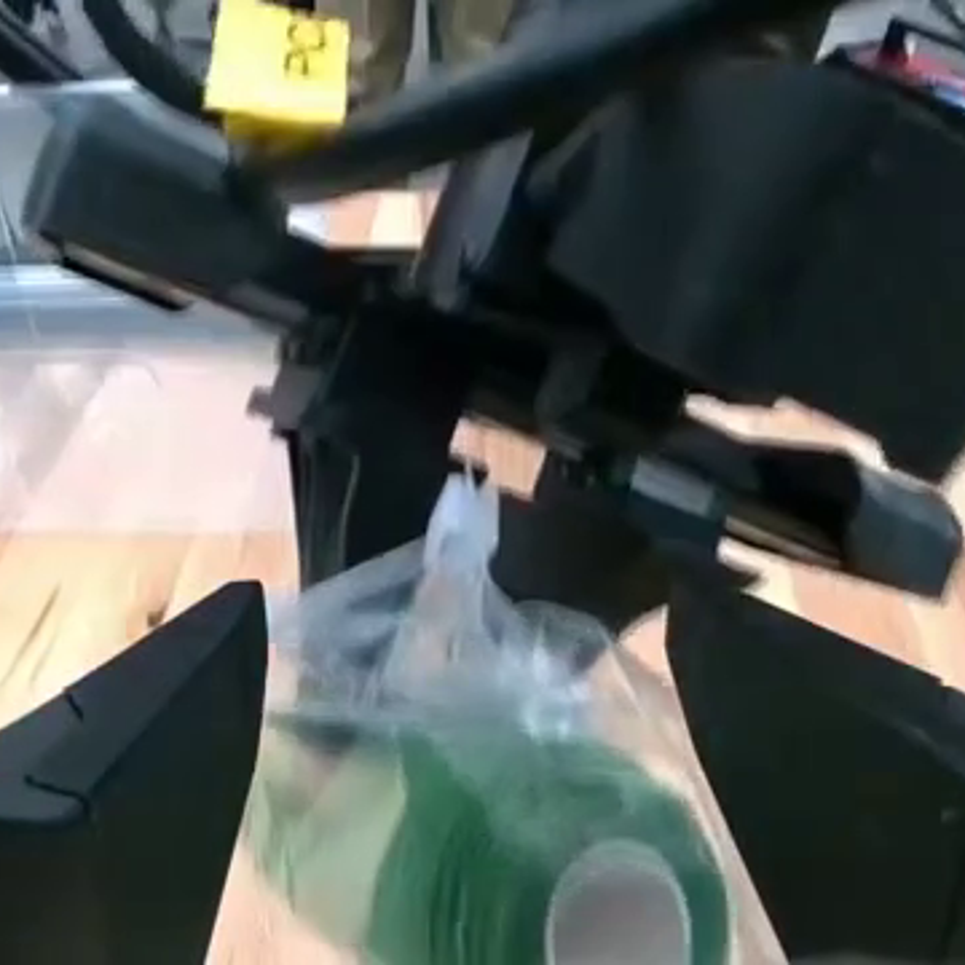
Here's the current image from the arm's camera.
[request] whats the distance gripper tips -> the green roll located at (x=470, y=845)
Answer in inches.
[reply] 1.1
